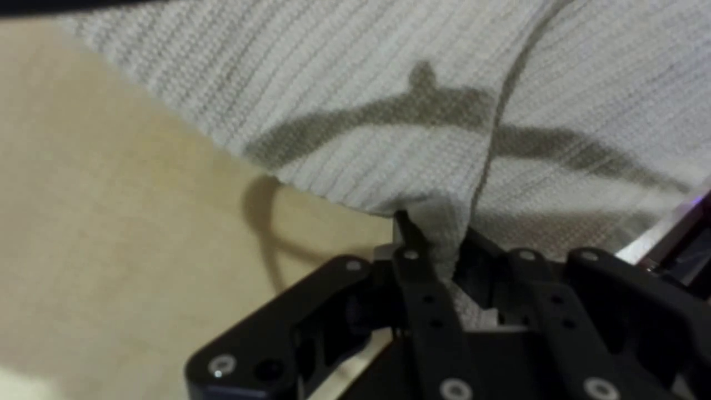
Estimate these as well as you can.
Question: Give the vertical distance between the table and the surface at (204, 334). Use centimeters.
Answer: Its height is 0.0 centimetres.

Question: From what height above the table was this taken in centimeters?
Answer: It's 15.2 centimetres up.

